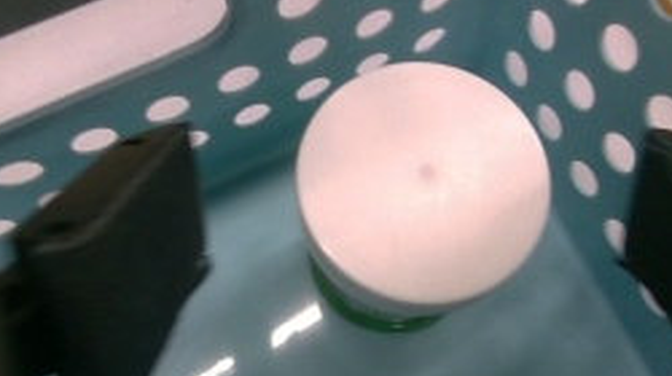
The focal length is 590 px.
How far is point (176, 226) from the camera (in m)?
0.084
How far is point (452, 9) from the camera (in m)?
0.127
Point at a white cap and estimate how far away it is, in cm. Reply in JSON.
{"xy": [420, 159], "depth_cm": 9.3}
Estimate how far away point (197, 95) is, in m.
0.113
